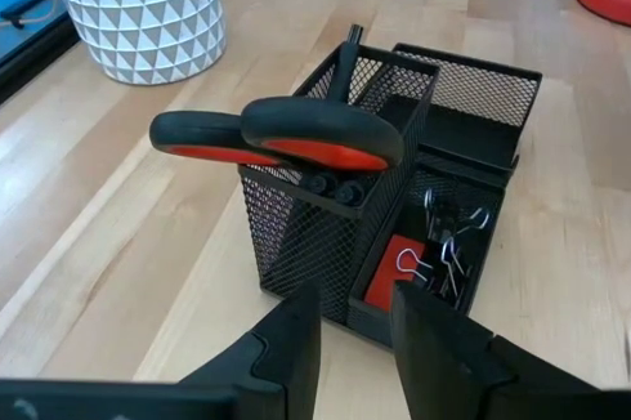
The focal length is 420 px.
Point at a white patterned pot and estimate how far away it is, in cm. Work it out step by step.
Position in the image: (152, 31)
Endpoints: (81, 38), (224, 38)
Size in pixels = 224 - 81 = 143 px
Actual size: about 12.1 cm
Depth = focal length * actual size / size in pixels = 420 * 12.1 / 143 = 35.5 cm
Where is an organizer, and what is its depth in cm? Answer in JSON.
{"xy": [312, 233], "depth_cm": 17.1}
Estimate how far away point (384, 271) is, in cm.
23.8
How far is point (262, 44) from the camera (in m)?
0.42
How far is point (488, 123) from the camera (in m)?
0.32
